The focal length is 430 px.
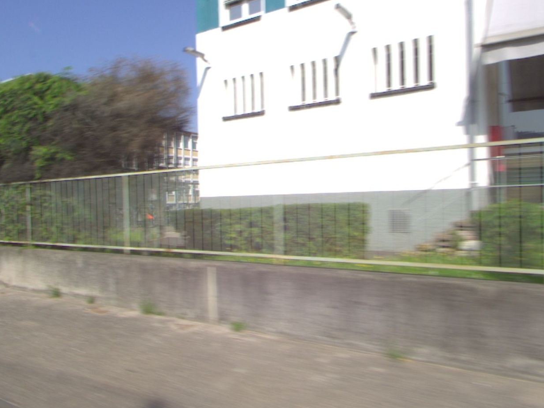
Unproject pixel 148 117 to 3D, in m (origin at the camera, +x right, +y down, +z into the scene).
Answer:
(-1.65, -1.12, 5.88)

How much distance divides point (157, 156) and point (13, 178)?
9.21 feet

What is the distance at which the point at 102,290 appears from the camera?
6079 millimetres

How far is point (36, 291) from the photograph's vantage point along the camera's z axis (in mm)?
7072

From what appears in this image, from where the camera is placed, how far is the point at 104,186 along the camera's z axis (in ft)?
21.2

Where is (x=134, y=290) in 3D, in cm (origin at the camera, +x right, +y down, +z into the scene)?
(-180, 108, 570)

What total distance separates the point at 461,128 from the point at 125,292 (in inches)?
255

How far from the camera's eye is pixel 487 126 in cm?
800

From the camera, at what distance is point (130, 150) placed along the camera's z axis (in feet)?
19.4

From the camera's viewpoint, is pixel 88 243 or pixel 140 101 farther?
pixel 88 243

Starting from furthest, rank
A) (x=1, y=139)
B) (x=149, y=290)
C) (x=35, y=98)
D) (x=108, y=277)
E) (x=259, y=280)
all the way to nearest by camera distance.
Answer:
1. (x=1, y=139)
2. (x=35, y=98)
3. (x=108, y=277)
4. (x=149, y=290)
5. (x=259, y=280)

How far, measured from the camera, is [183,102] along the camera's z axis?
6.37 meters

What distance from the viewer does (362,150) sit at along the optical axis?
30.2ft

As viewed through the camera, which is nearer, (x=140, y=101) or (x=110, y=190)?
(x=140, y=101)

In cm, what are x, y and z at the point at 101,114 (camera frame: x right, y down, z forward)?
(-242, -122, 625)

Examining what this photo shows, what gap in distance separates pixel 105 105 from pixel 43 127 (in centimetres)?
152

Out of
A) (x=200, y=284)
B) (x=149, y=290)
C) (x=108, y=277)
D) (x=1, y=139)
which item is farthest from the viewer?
(x=1, y=139)

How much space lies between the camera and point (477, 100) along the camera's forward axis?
25.9ft

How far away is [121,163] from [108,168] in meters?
0.57

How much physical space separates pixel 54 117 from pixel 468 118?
7110 millimetres

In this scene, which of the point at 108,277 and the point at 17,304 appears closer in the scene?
the point at 108,277

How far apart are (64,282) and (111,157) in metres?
1.96

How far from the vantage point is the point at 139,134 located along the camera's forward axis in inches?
228
